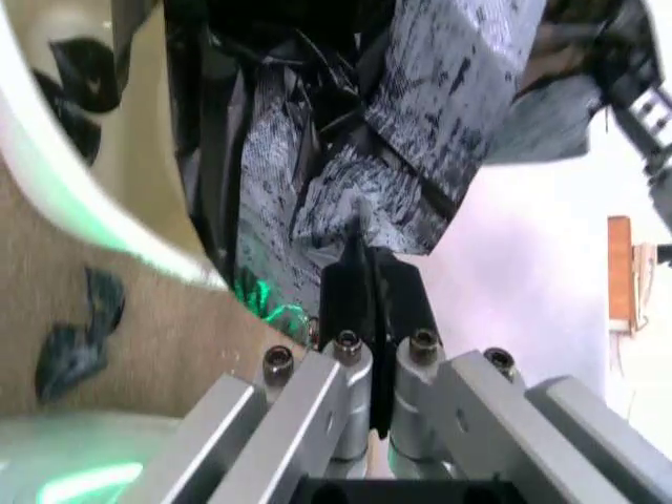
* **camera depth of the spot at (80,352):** 0.345 metres
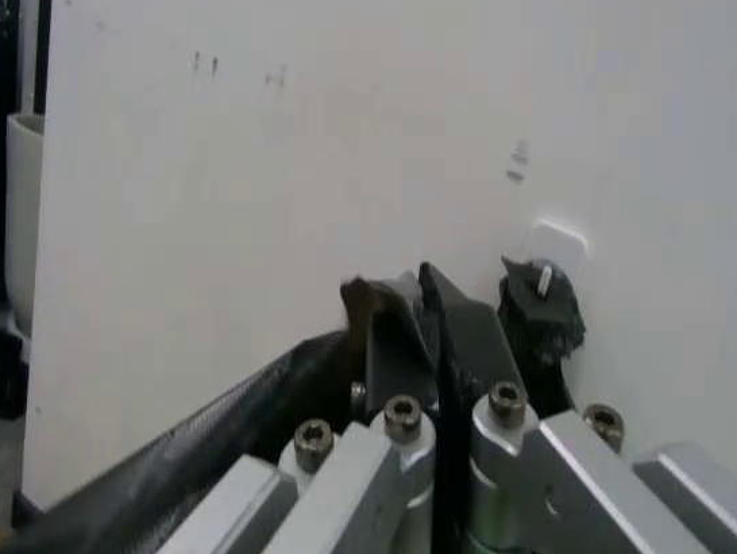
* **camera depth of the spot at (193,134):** 0.570 metres
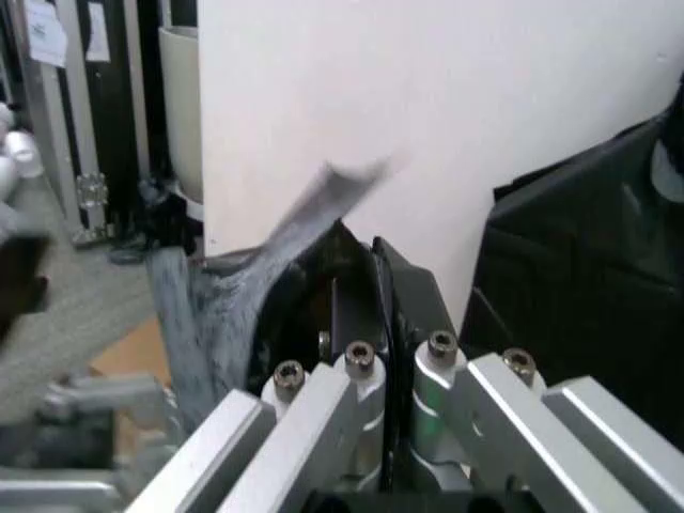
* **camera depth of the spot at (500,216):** 0.394 metres
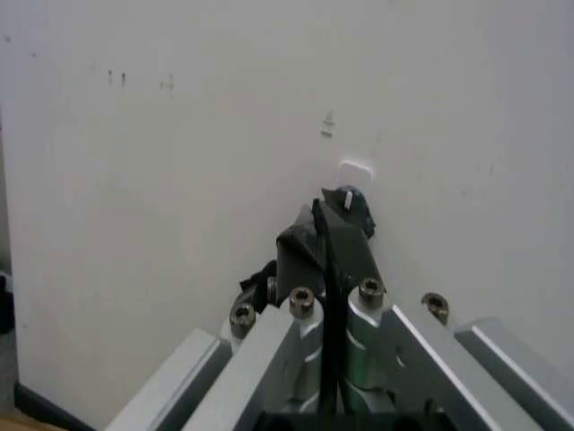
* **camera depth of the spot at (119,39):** 0.513 metres
